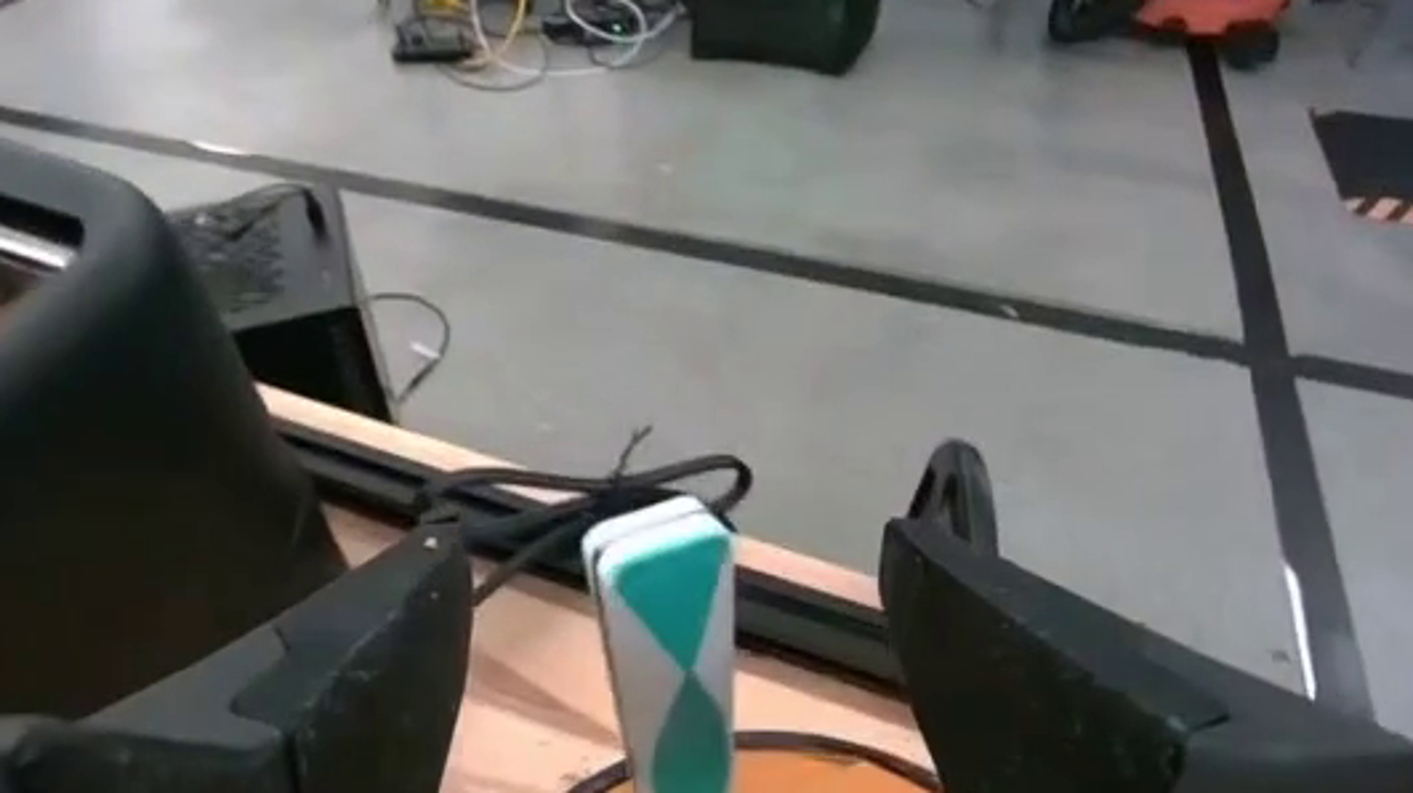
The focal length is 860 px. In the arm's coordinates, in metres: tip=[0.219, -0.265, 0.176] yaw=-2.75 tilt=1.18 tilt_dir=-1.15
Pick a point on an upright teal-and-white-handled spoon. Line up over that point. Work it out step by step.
Upright teal-and-white-handled spoon: at (661, 650)
Spot straight below the gripper: (678, 556)
Gap right in the image ~ -0.003 m
Gap up in the image ~ -0.010 m
Image right, in the arm's axes = (cos(yaw), sin(yaw)) = (cos(-2.75), sin(-2.75)) = (-0.924, -0.382)
Image up, in the arm's axes = (-sin(yaw), cos(yaw)) = (0.382, -0.924)
Move = gap right * image right + gap up * image up = -0.003 * (-0.924, -0.382) + (-0.010) * (0.382, -0.924) = (-0.001, 0.010) m
New position = tip + move = (0.219, -0.265) + (-0.001, 0.010) = (0.218, -0.255) m
Length of the move = sqrt((-0.001)**2 + 0.010**2) = 0.010 m
Lined up before the move (within 0.02 m)? 0.010 < 0.02, so yes
